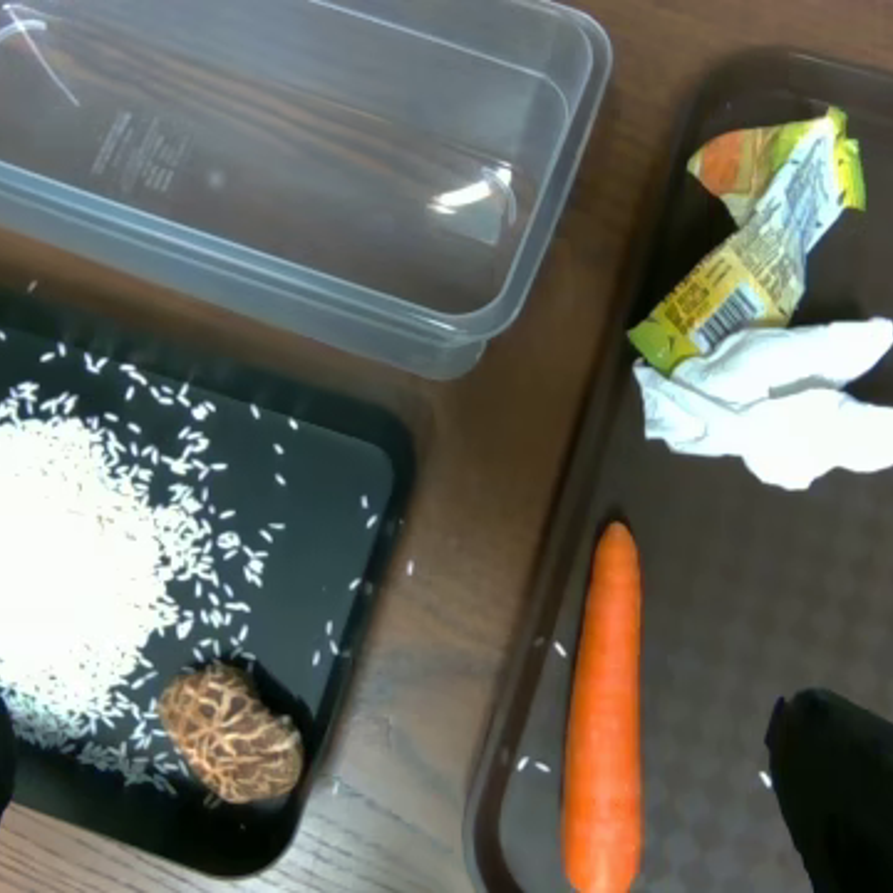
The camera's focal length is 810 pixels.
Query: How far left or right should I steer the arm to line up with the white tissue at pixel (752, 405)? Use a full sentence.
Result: Lining my fingers up with the white tissue at pixel (752, 405) takes a sideways move of 14.4 cm right.
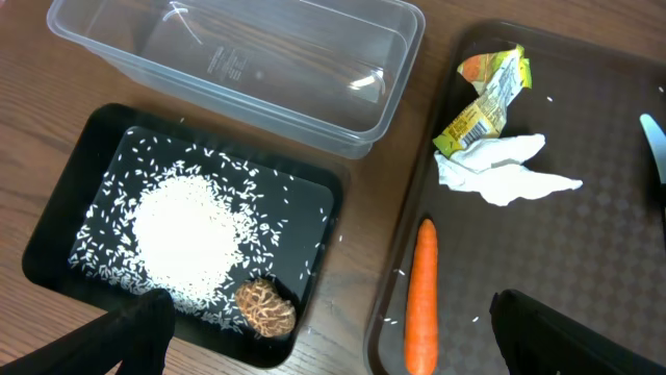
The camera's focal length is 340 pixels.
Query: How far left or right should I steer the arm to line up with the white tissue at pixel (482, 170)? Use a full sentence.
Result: Lining my fingers up with the white tissue at pixel (482, 170) takes a sideways move of 14.2 cm right.
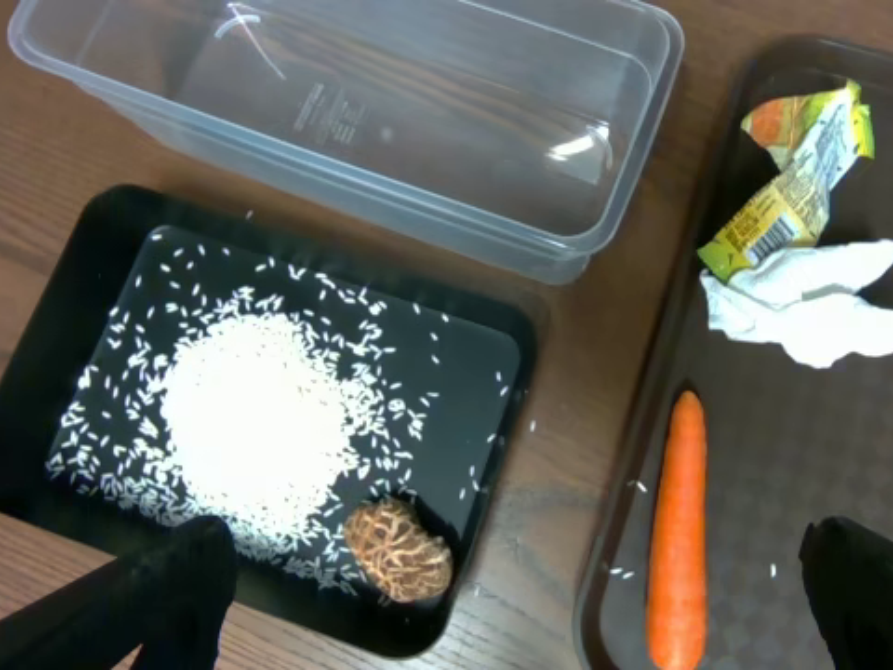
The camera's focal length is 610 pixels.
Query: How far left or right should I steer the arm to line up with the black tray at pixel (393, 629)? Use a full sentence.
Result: Lining my fingers up with the black tray at pixel (393, 629) takes a sideways move of 6.9 cm left.
